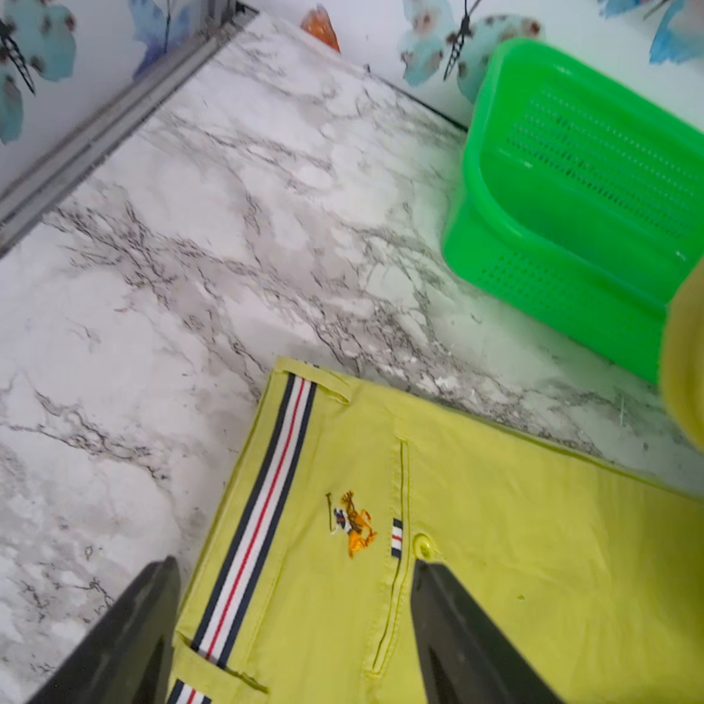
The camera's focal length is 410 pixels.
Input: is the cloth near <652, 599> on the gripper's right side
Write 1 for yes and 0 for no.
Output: 1
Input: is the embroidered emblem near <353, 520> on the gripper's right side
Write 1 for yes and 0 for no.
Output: 1
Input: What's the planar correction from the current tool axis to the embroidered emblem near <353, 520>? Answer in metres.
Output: 0.035 m right / 0.098 m down.
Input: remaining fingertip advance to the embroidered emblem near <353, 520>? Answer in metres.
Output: 0.102 m.
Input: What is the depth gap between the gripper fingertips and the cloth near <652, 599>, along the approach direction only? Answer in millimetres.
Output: 127 mm.
